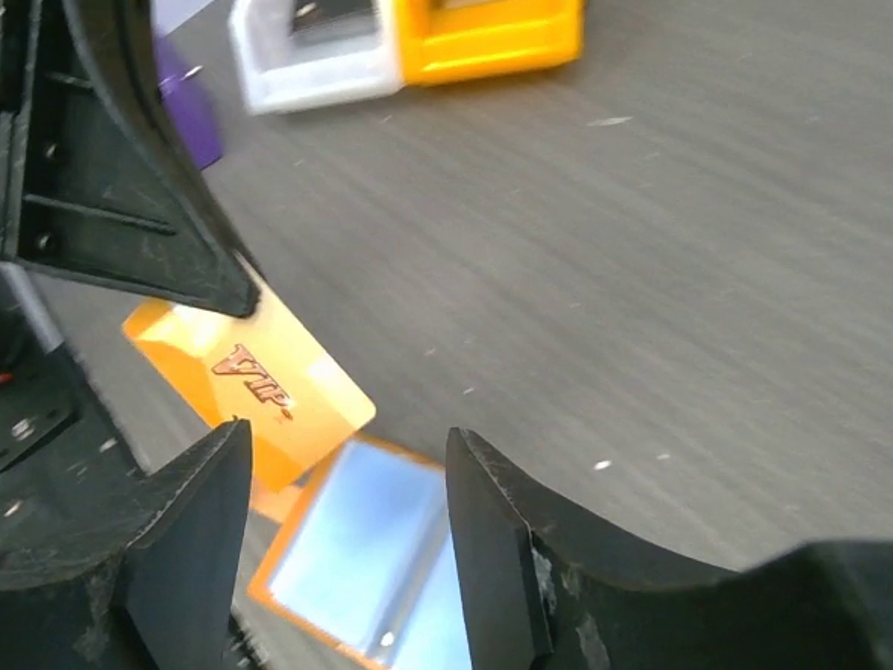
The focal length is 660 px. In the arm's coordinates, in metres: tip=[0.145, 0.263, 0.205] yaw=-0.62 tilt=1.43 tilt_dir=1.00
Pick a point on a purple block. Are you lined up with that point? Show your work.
Purple block: pixel (188, 106)
Spot straight below the gripper: (473, 604)
Offset right in the image: about -0.173 m
Offset up in the image: about 0.357 m
Image right, in the arm's axes = (cos(yaw), sin(yaw)) = (cos(-0.62), sin(-0.62)) = (0.814, -0.581)
Image up, in the arm's axes = (-sin(yaw), cos(yaw)) = (0.581, 0.814)
Move = offset right * image right + offset up * image up = -0.173 * (0.814, -0.581) + 0.357 * (0.581, 0.814) = (0.067, 0.391) m
Goal = tip + move = (0.145, 0.263) + (0.067, 0.391) = (0.212, 0.654) m
Distance to move = sqrt(0.067^2 + 0.391^2) = 0.397 m
Lined up (within 0.02 m)? 0.397 >= 0.02, so no
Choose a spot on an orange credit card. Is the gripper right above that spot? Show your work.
Orange credit card: pixel (250, 370)
Spot straight below the gripper: (473, 604)
Offset right in the image: about -0.051 m
Offset up in the image: about 0.054 m
Image right, in the arm's axes = (cos(yaw), sin(yaw)) = (cos(-0.62), sin(-0.62)) = (0.814, -0.581)
Image up, in the arm's axes = (-sin(yaw), cos(yaw)) = (0.581, 0.814)
Move = offset right * image right + offset up * image up = -0.051 * (0.814, -0.581) + 0.054 * (0.581, 0.814) = (-0.010, 0.074) m
Goal = tip + move = (0.145, 0.263) + (-0.010, 0.074) = (0.135, 0.337) m
Distance to move = sqrt((-0.010)^2 + 0.074^2) = 0.075 m
Lined up (within 0.02 m)? 0.075 >= 0.02, so no
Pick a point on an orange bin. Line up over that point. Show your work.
Orange bin: pixel (478, 38)
Spot straight below the gripper: (473, 604)
Offset right in the image: about 0.043 m
Offset up in the image: about 0.353 m
Image right, in the arm's axes = (cos(yaw), sin(yaw)) = (cos(-0.62), sin(-0.62)) = (0.814, -0.581)
Image up, in the arm's axes = (-sin(yaw), cos(yaw)) = (0.581, 0.814)
Move = offset right * image right + offset up * image up = 0.043 * (0.814, -0.581) + 0.353 * (0.581, 0.814) = (0.240, 0.262) m
Goal = tip + move = (0.145, 0.263) + (0.240, 0.262) = (0.385, 0.525) m
Distance to move = sqrt(0.240^2 + 0.262^2) = 0.355 m
Lined up before the move (within 0.02 m)? 0.355 >= 0.02, so no
